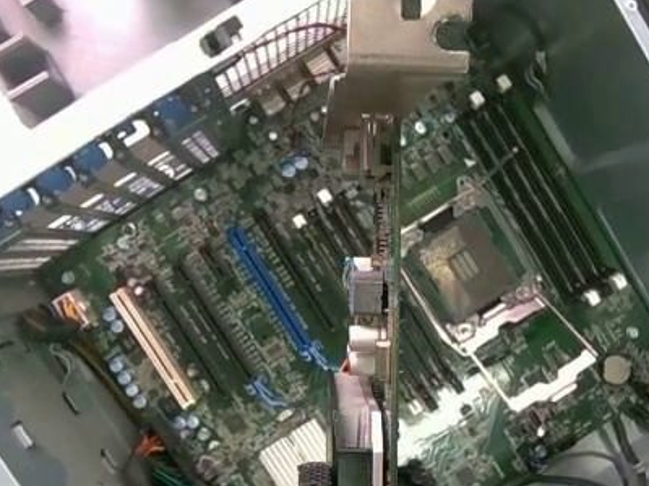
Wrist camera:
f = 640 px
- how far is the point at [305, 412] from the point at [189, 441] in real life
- 3.1 inches
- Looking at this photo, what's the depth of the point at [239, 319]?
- 16.2 inches
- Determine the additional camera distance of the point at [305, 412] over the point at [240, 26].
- 5.7 inches
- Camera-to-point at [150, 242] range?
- 16.2 inches
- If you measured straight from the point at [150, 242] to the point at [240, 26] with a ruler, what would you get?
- 7.4 inches
